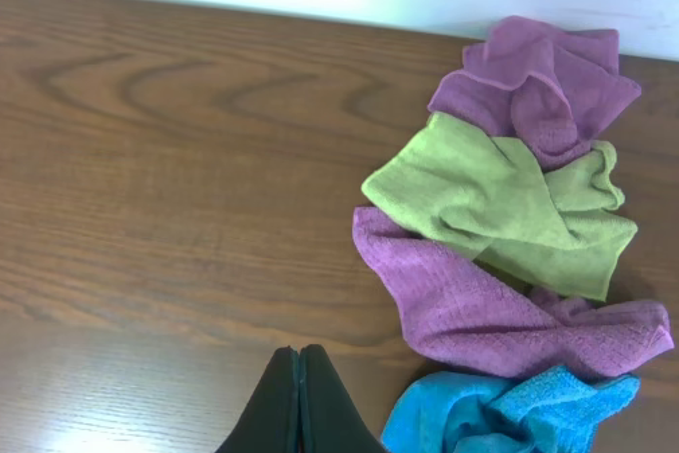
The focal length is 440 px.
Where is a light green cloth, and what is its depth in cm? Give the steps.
Pixel: (463, 188)
Opposite edges: (408, 144), (630, 239)
Span in pixels = √((630 − 408)² + (239 − 144)²) = 241 px
Actual span ≈ 23.2 cm
Depth = focal length × actual span ÷ span in pixels = 440 × 23.2 ÷ 241 = 42.4 cm
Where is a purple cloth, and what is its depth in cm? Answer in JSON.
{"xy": [487, 330], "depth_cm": 38.0}
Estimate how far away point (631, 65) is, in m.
0.471
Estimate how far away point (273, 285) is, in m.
0.430
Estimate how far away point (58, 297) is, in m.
0.427
